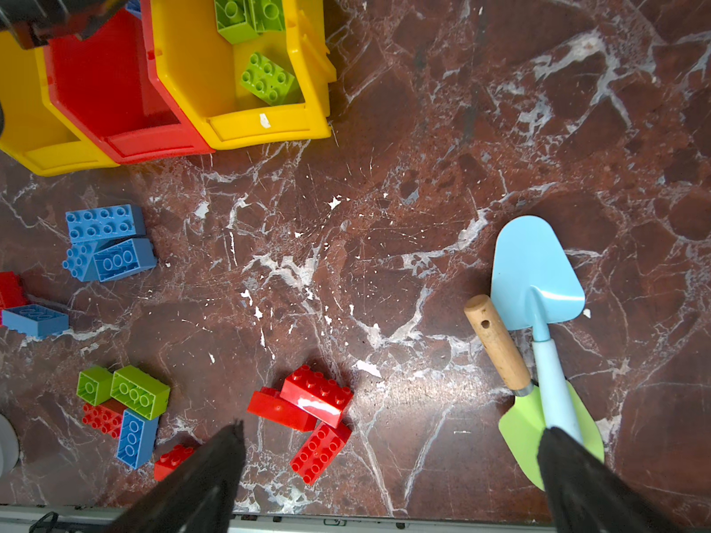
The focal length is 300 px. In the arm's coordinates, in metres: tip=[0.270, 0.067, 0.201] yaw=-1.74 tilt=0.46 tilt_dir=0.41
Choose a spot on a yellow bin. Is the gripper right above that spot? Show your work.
Yellow bin: at (201, 65)
Where the gripper would land: (438, 307)
Offset right in the image ~ -0.201 m
Offset up in the image ~ 0.201 m
Image right, in the arm's axes = (cos(yaw), sin(yaw)) = (cos(-1.74), sin(-1.74)) = (-0.168, -0.986)
Image up, in the arm's axes = (-sin(yaw), cos(yaw)) = (0.986, -0.168)
Move = offset right * image right + offset up * image up = -0.201 * (-0.168, -0.986) + 0.201 * (0.986, -0.168) = (0.232, 0.164) m
New position = tip + move = (0.270, 0.067) + (0.232, 0.164) = (0.502, 0.231) m
Distance to move = sqrt(0.232**2 + 0.164**2) = 0.284 m
Lined up (within 0.02 m)? 0.284 >= 0.02, so no
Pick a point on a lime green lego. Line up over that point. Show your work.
Lime green lego: at (145, 395)
Where the gripper would land: (438, 307)
Offset right in the image ~ -0.340 m
Offset up in the image ~ -0.110 m
Image right, in the arm's axes = (cos(yaw), sin(yaw)) = (cos(-1.74), sin(-1.74)) = (-0.168, -0.986)
Image up, in the arm's axes = (-sin(yaw), cos(yaw)) = (0.986, -0.168)
Move = offset right * image right + offset up * image up = -0.340 * (-0.168, -0.986) + (-0.110) * (0.986, -0.168) = (-0.051, 0.354) m
New position = tip + move = (0.270, 0.067) + (-0.051, 0.354) = (0.219, 0.421) m
Distance to move = sqrt((-0.051)**2 + 0.354**2) = 0.358 m
Already lined up (within 0.02 m)? 0.358 >= 0.02, so no
